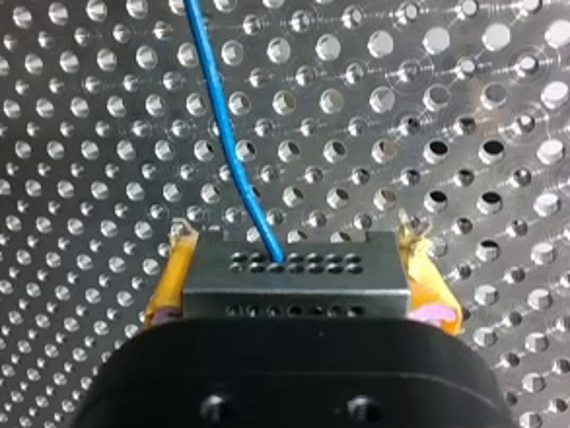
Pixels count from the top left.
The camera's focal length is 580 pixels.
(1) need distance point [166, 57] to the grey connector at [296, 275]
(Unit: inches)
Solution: 6.6 in
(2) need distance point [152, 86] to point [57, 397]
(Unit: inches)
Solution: 8.3 in
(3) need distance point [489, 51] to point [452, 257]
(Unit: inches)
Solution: 3.2 in
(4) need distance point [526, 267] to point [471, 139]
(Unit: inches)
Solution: 2.2 in
